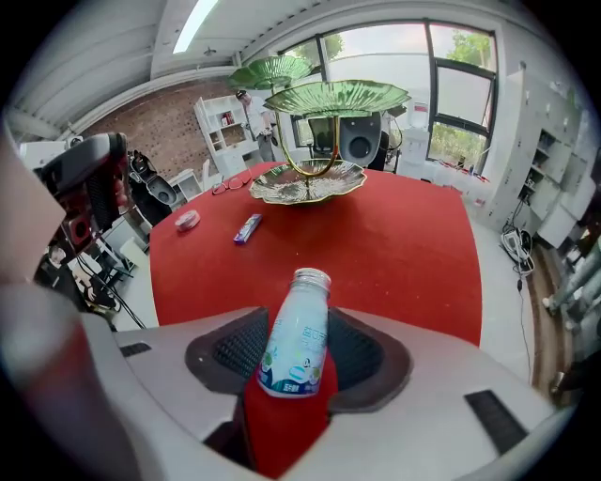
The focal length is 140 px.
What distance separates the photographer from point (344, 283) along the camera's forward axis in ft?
0.529

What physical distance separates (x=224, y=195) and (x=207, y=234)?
205 mm

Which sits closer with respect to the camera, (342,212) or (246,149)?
(342,212)

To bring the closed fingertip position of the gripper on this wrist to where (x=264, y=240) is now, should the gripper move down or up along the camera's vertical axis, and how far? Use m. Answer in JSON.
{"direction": "up", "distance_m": 0.048}

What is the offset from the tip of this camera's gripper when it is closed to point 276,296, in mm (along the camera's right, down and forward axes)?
(-20, 18, 57)

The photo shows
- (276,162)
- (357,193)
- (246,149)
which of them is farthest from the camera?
(246,149)

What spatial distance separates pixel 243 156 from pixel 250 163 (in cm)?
27.5

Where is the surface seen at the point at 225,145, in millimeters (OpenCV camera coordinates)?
(-1627, -2067, 2626)

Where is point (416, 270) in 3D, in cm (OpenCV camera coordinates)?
(15.3, 4.2, 15.1)

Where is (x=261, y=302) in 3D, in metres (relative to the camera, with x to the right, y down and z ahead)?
(-0.045, 0.078, 0.161)

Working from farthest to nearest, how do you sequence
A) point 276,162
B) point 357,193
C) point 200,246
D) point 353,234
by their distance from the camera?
1. point 276,162
2. point 357,193
3. point 200,246
4. point 353,234

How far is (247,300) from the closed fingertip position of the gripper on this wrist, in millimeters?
86

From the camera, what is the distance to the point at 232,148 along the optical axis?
2.803 meters

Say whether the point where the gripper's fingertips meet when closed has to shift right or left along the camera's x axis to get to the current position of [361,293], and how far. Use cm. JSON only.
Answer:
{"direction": "right", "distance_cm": 7.8}

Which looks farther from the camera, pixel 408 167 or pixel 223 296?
pixel 408 167

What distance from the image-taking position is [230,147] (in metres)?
2.828

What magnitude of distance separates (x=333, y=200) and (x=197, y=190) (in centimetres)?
299.9

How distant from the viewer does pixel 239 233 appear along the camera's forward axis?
0.247 meters

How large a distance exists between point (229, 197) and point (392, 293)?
0.470m

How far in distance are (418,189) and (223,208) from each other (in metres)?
0.525

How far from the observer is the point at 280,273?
187 millimetres

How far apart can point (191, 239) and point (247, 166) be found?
3817mm

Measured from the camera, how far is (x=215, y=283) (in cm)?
18.9

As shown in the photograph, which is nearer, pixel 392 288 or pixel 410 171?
pixel 392 288

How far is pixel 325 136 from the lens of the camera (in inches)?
82.24

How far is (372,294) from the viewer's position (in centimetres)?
14.4

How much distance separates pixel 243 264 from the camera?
8.20 inches
